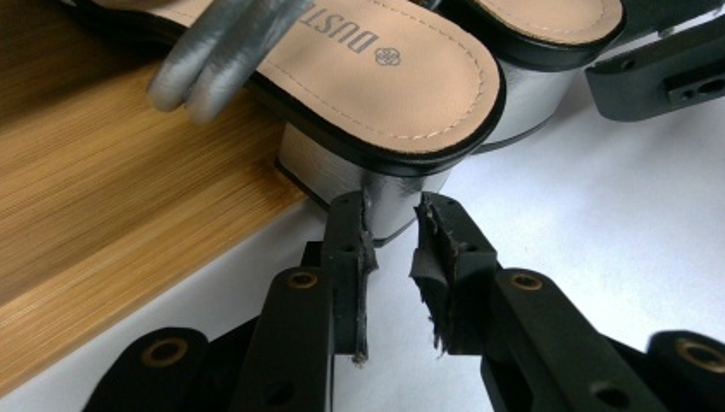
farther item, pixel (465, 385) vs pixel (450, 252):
Pixel (465, 385)
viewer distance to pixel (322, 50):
10.1 cm
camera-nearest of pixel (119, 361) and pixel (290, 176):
Pixel (119, 361)
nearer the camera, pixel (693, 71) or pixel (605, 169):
Pixel (693, 71)
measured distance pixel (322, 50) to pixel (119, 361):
8.3 cm
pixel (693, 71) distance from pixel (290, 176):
12.6 cm
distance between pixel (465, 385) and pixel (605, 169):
12.0 cm
